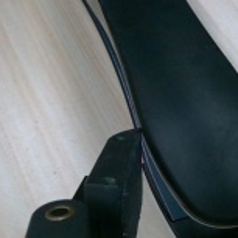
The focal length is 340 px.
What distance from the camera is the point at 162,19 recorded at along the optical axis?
0.478 feet

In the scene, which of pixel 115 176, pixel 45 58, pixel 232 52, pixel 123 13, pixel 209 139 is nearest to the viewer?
pixel 115 176

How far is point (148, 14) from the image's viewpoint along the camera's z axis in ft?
0.491

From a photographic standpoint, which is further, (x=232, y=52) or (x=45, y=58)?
(x=45, y=58)

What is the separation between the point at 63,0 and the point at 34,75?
0.059m

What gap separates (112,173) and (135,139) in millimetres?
23

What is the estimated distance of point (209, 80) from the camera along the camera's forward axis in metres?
0.116

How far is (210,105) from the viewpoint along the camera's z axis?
108mm

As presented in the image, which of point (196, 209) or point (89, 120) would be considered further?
point (89, 120)

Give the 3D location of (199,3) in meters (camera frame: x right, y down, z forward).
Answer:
(0.055, -0.077, 0.224)

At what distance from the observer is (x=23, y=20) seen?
0.249m

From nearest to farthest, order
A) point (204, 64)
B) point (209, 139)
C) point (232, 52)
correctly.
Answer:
point (209, 139), point (204, 64), point (232, 52)

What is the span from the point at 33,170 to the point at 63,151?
2.0 centimetres

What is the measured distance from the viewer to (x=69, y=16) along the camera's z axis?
24.3 centimetres

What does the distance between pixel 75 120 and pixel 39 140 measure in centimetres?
2.4

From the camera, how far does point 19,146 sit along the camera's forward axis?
0.706 feet

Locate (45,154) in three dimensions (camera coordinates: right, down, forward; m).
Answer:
(-0.042, 0.022, 0.210)

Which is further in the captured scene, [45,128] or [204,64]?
[45,128]

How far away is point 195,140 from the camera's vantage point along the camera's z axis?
101mm

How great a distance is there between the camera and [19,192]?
205 mm

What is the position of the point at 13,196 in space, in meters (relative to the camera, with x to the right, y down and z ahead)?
(-0.060, 0.045, 0.205)

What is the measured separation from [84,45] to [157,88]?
0.123 m

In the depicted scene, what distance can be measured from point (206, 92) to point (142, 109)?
0.023 metres
